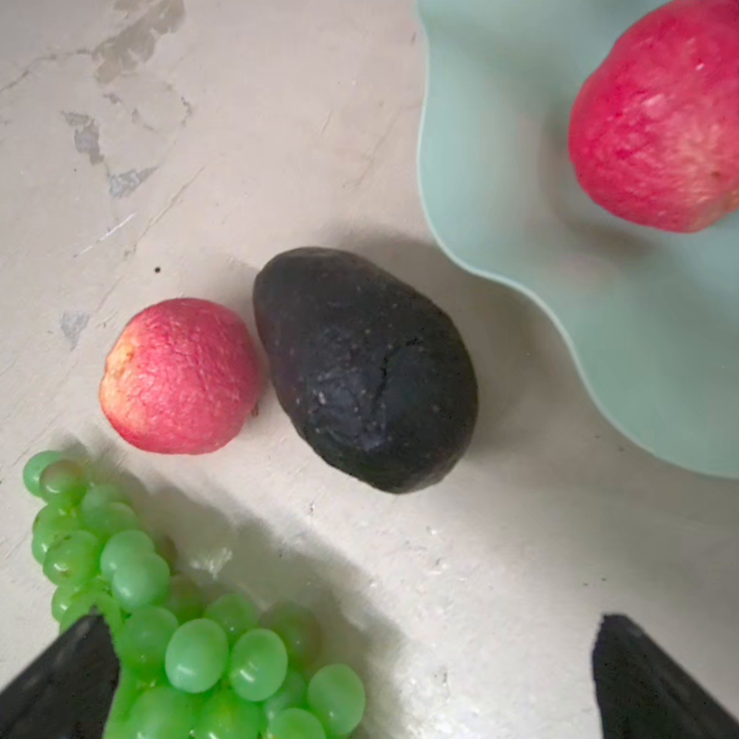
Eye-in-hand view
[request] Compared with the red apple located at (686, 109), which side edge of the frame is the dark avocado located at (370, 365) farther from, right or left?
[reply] right
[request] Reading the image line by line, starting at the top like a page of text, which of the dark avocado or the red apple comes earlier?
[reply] the red apple
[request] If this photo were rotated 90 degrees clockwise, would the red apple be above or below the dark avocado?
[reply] below
